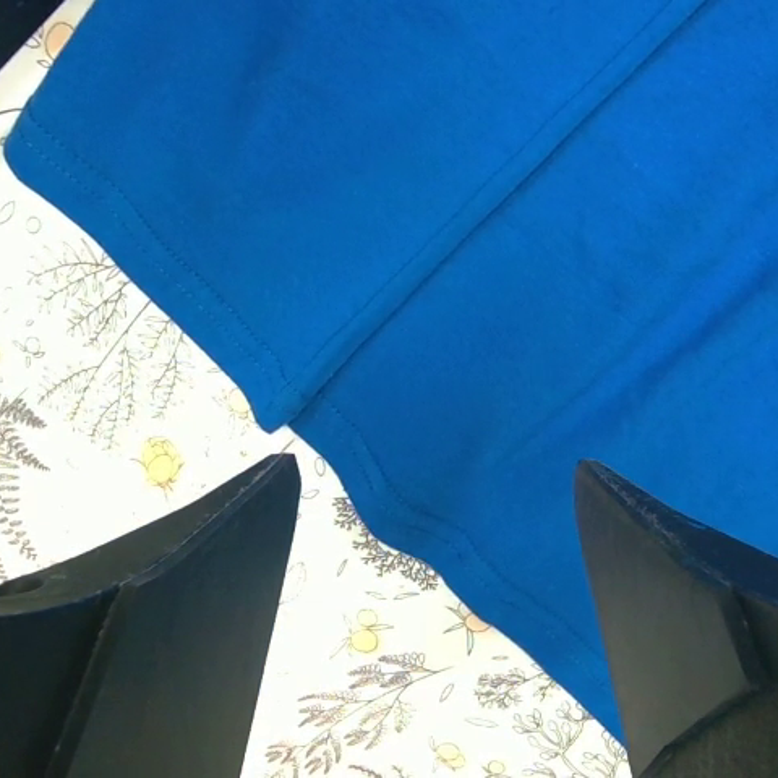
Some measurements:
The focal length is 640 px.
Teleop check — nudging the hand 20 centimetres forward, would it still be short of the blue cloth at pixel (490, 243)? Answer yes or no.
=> no
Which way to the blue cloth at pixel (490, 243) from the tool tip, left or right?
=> right
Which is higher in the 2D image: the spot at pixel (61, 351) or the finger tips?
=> the spot at pixel (61, 351)
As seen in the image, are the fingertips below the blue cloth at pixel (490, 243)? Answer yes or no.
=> yes
